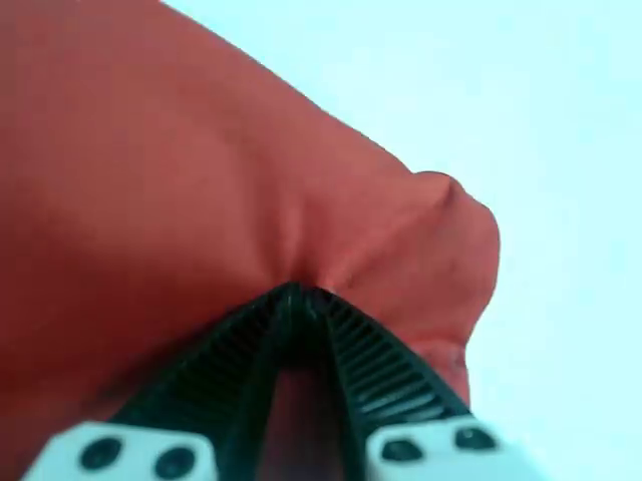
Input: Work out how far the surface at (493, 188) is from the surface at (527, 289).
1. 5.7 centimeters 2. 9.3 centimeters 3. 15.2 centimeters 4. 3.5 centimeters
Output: 1
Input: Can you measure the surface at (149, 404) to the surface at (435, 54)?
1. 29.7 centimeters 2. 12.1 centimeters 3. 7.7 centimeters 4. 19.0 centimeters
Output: 4
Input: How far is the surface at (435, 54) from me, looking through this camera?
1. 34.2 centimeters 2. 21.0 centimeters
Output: 2
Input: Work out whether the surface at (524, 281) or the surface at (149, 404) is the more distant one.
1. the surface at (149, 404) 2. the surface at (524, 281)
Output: 2
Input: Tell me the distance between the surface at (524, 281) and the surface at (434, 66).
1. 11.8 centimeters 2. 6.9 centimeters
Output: 1
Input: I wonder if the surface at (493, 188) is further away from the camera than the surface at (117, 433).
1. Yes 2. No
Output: 1
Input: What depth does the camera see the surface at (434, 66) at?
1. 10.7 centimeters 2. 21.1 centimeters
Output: 2
